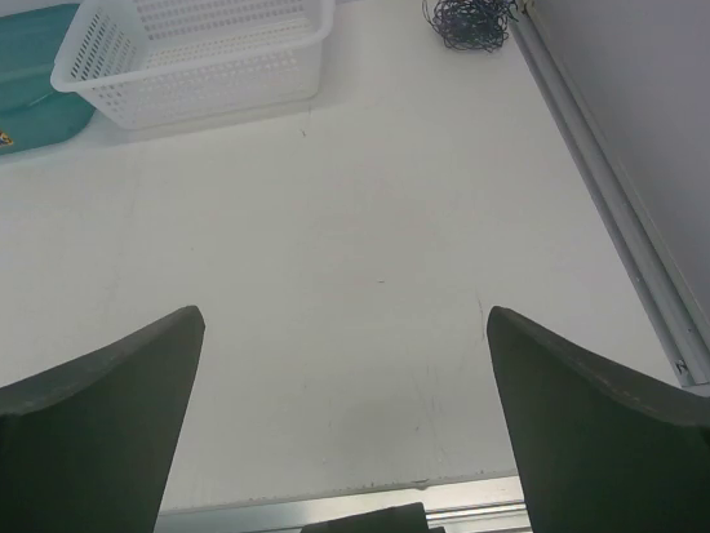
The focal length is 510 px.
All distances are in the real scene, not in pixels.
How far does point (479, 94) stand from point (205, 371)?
0.457m

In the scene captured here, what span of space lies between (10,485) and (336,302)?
1.371 ft

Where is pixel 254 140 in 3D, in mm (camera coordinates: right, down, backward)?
(-128, -161, -635)

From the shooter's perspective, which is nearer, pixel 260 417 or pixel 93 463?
pixel 93 463

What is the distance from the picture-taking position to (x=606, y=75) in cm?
59.1

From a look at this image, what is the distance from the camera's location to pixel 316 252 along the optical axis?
520 millimetres

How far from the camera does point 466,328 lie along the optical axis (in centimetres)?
45.0

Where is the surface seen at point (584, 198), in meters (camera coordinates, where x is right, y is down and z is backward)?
(0.233, -0.070, -0.514)

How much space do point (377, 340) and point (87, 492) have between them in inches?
14.86

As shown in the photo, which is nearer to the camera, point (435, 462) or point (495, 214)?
point (435, 462)

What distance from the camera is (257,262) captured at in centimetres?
52.3

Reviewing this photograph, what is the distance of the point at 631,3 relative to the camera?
0.515m

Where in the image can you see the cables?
[470, 13]

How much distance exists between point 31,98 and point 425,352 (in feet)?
1.937

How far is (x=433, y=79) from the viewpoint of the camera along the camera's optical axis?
65.5cm

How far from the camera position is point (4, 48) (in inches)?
30.75

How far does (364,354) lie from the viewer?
0.450m

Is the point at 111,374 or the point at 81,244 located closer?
the point at 111,374
